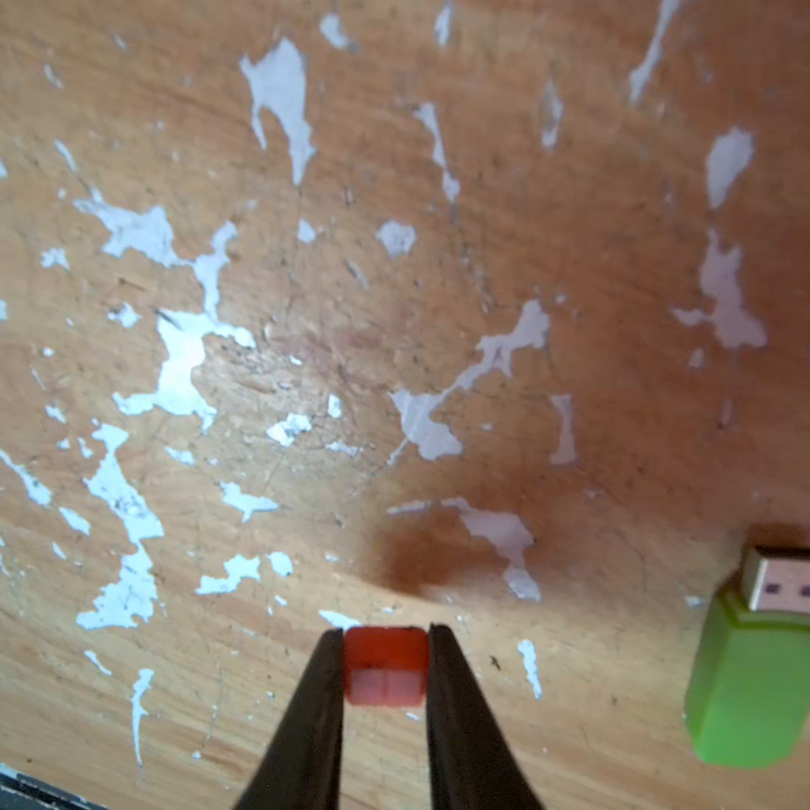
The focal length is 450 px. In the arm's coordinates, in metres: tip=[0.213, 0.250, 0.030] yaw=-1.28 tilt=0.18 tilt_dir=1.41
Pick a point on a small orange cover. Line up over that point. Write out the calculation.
Small orange cover: at (385, 665)
Where the gripper would land: (391, 654)
Offset right in the picture ≈ 0.000 m
Offset up in the picture ≈ 0.003 m
Picture right, in the arm's axes = (cos(yaw), sin(yaw)) = (cos(-1.28), sin(-1.28)) = (0.287, -0.958)
Picture up, in the arm's axes = (-sin(yaw), cos(yaw)) = (0.958, 0.287)
Move = offset right * picture right + offset up * picture up = 0.000 * (0.287, -0.958) + 0.003 * (0.958, 0.287) = (0.003, 0.001) m
Goal = tip + move = (0.213, 0.250) + (0.003, 0.001) = (0.216, 0.251) m
Length of the move = sqrt(0.003^2 + 0.001^2) = 0.003 m
Lined up to begin with (within 0.02 m)? 0.003 < 0.02, so yes
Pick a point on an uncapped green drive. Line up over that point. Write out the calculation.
Uncapped green drive: at (757, 673)
Where the gripper would land: (391, 654)
Offset right in the picture ≈ 0.075 m
Offset up in the picture ≈ -0.001 m
Picture right, in the arm's axes = (cos(yaw), sin(yaw)) = (cos(-1.28), sin(-1.28)) = (0.287, -0.958)
Picture up, in the arm's axes = (-sin(yaw), cos(yaw)) = (0.958, 0.287)
Move = offset right * picture right + offset up * picture up = 0.075 * (0.287, -0.958) + (-0.001) * (0.958, 0.287) = (0.021, -0.072) m
Goal = tip + move = (0.213, 0.250) + (0.021, -0.072) = (0.234, 0.178) m
Length of the move = sqrt(0.021^2 + (-0.072)^2) = 0.075 m
Lined up to begin with (within 0.02 m)? 0.075 >= 0.02, so no
